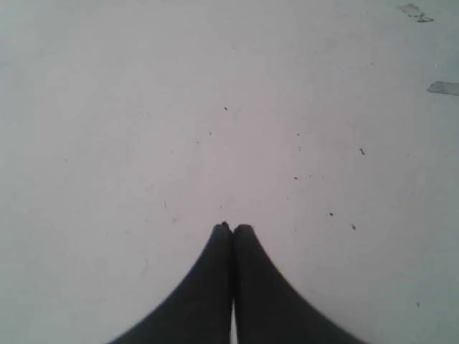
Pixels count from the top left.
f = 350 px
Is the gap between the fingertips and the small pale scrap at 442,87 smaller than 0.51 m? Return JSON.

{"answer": true}

